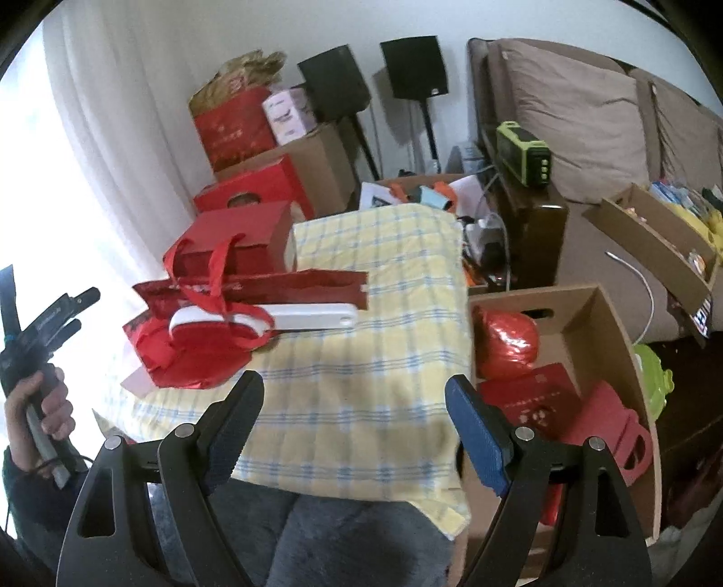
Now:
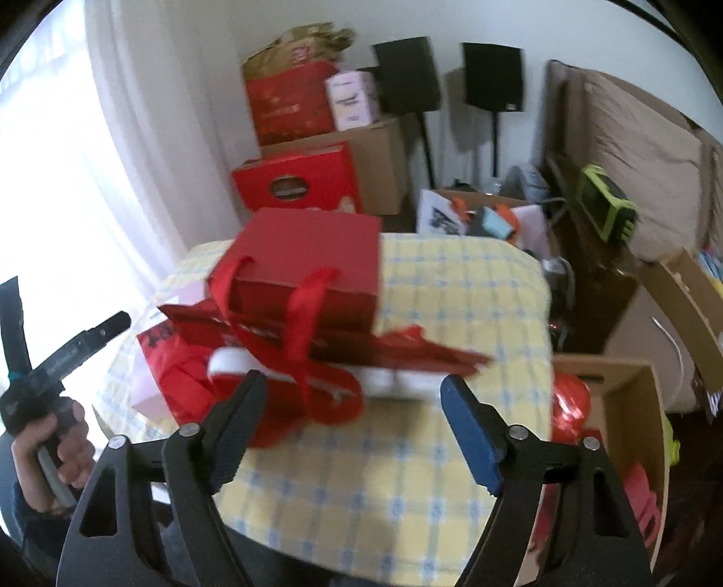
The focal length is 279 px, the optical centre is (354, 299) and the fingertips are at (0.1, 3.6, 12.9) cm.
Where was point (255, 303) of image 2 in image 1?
[193, 268]
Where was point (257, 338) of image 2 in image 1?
[197, 293]
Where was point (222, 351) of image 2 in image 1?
[178, 312]
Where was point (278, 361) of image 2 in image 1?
[210, 306]
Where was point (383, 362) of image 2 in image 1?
[287, 295]
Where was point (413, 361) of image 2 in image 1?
[305, 289]
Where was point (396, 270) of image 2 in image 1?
[319, 244]
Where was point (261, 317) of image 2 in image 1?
[197, 276]
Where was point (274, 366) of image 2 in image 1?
[209, 310]
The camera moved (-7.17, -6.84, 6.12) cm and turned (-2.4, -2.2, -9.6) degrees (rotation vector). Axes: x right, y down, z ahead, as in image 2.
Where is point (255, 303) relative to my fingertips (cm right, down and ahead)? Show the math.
In image 1: (193, 268)
Lens distortion: too large to triangulate
Estimated depth ≈ 18.2 cm
Right of the camera ≈ -6.8 cm
Down from the camera ≈ 0.3 cm
Offset = (right, down, depth) - fingertips = (-6.8, 0.3, 18.2) - (0.1, 3.6, 12.9) = (-6.9, -3.3, 5.3) cm
Between the fingers? no
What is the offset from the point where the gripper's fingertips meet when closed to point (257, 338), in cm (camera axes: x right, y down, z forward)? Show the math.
In image 1: (197, 293)
Lens distortion: too large to triangulate
Estimated depth ≈ 18.4 cm
Right of the camera ≈ -6.8 cm
Down from the camera ≈ 2.7 cm
Offset = (right, down, depth) - fingertips = (-6.8, 2.7, 18.4) - (0.1, 3.6, 12.9) = (-6.9, -0.9, 5.5) cm
Between the fingers? no
